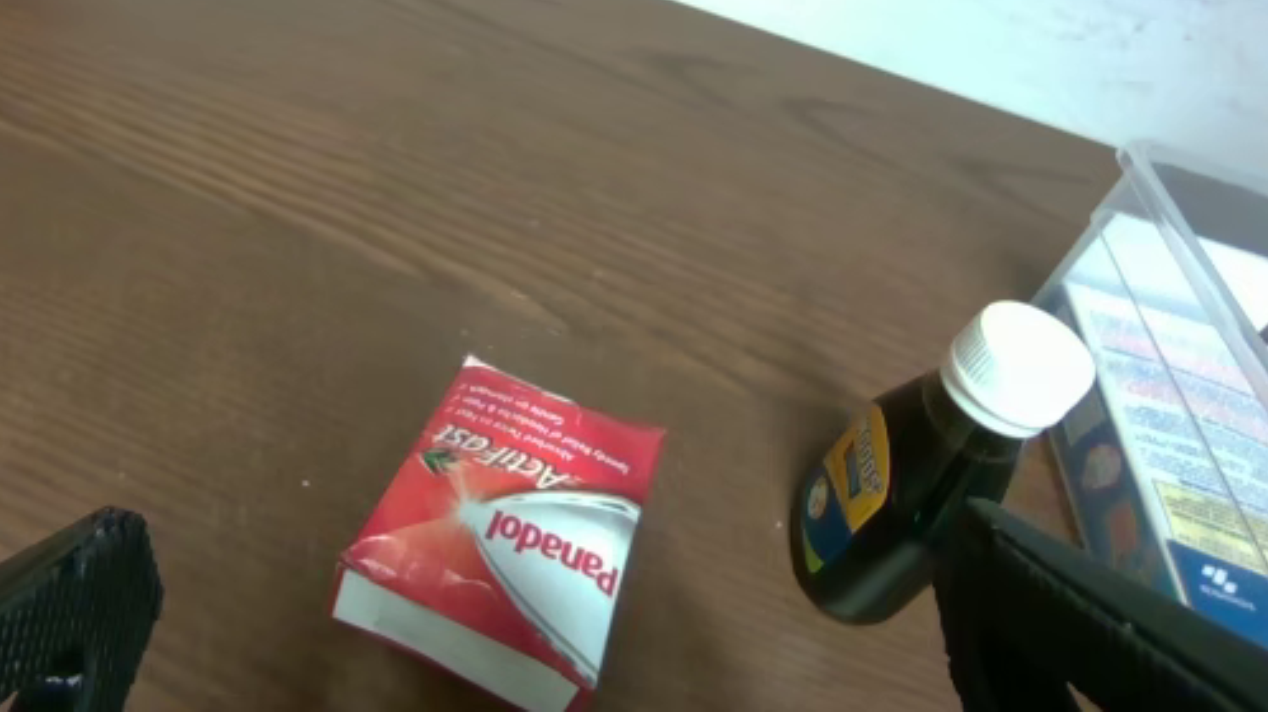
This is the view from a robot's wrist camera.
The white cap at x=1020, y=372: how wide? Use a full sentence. A gripper closing on the white cap at x=1020, y=372 needs an opening of about 3.0 cm.
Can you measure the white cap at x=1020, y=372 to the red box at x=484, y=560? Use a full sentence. The white cap at x=1020, y=372 and the red box at x=484, y=560 sit about 14.4 cm from each other.
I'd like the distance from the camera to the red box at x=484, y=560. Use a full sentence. The camera sees the red box at x=484, y=560 at a depth of 21.7 cm.
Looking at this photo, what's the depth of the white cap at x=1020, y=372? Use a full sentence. The camera sees the white cap at x=1020, y=372 at a depth of 20.2 cm.
